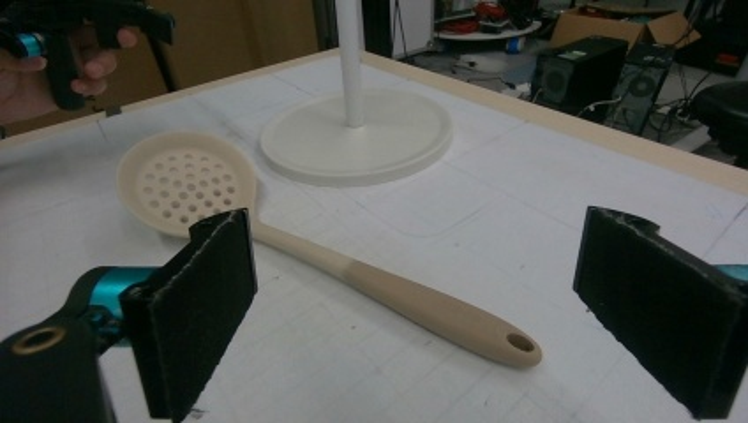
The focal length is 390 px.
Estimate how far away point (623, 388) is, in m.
0.186
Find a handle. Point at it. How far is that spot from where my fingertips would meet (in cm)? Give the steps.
Where the fingertips would meet: pixel (403, 233), depth ≈ 11.2 cm
Handle: pixel (447, 316), depth ≈ 21.1 cm
Ahead = object depth − fingertip depth = 21.1 − 11.2 = 9.9 cm
Right of the fingertips ≈ 3.2 cm
Down from the fingertips ≈ 5.1 cm
Distance = √(ahead² + right² + down²) = √(9.9² + 3.2² + 5.1²) = 11.6 cm
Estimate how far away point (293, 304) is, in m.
0.243
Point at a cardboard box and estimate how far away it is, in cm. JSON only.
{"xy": [632, 23], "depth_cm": 207.2}
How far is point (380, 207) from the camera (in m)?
0.317
